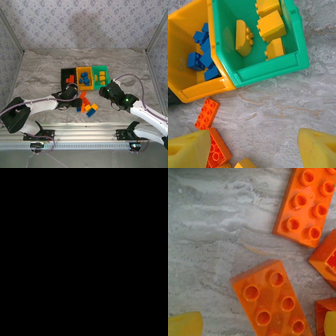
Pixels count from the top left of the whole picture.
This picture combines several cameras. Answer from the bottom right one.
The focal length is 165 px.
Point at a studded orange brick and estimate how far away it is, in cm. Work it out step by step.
Position in the image: (273, 309)
Edge pixels: (251, 324), (299, 303)
Apparent size = √((299 - 251)² + (324 - 303)²) = 52 px
Real size ≈ 3.1 cm
Depth = focal length · real size / apparent size = 165 · 3.1 / 52 = 9.8 cm
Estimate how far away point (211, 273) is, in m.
0.104
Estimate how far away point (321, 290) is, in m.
0.126
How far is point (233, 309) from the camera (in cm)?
10.9
